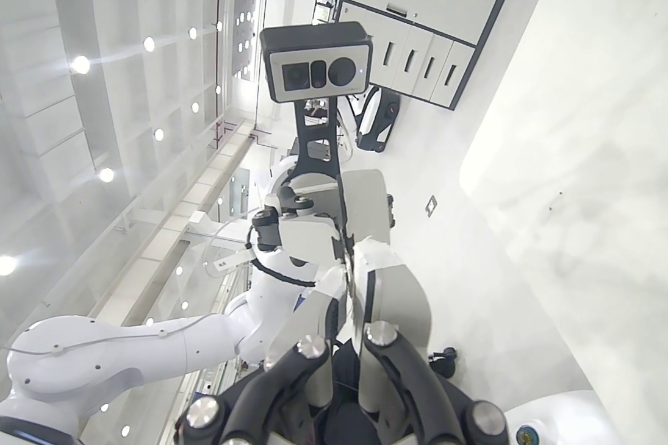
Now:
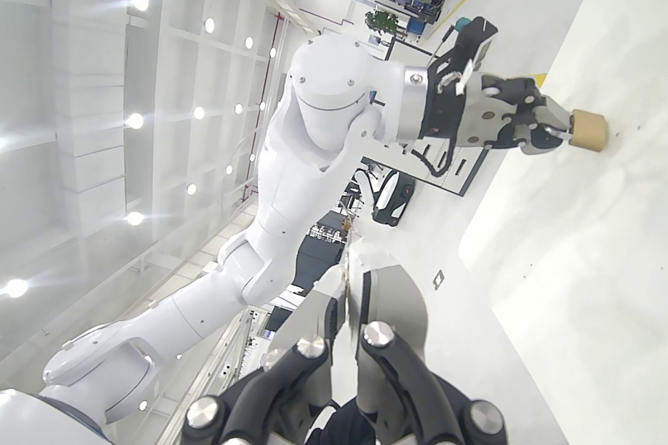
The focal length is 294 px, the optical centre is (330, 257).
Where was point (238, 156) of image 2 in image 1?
[203, 90]
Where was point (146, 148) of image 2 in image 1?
[99, 95]
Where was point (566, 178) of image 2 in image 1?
[614, 66]
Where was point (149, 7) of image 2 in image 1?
out of view
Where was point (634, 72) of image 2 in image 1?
out of view
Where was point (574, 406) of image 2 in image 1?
[625, 379]
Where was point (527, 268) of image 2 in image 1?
[558, 196]
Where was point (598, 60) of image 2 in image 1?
out of view
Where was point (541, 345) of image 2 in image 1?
[578, 298]
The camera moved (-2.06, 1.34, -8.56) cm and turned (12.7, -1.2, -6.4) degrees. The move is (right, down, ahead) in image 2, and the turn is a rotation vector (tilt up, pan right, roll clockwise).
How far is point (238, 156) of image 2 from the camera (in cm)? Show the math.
In image 1: (203, 90)
Lens distortion: small
Without the rotation = (203, 90) rotated by (-12.7, 1.2, 6.4) degrees = (236, 158)
Disparity in x = 236 - 238 = -2 px, too small to triangulate
Estimated depth ~ 594.4 cm
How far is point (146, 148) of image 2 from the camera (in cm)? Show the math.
In image 1: (99, 95)
Lens distortion: too large to triangulate
Estimated depth ~ 373.6 cm
